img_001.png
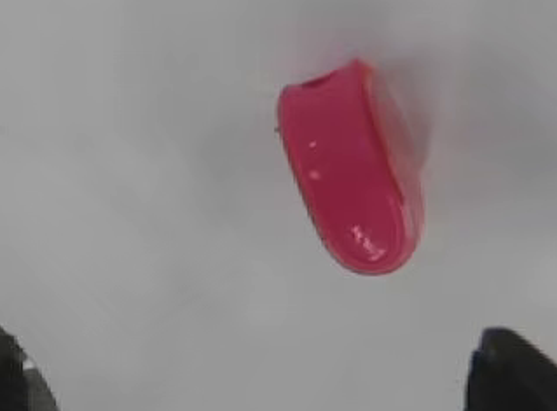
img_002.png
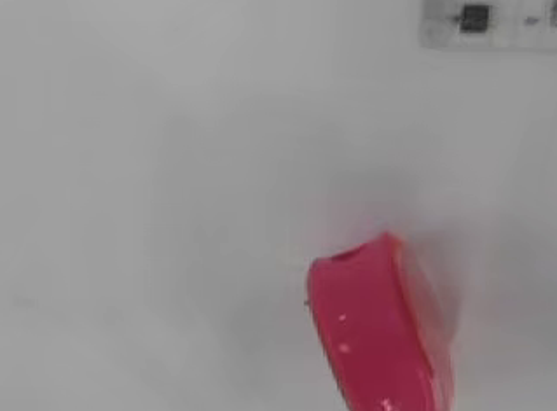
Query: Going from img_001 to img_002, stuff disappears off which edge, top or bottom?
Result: bottom
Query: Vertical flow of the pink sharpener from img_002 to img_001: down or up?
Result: up
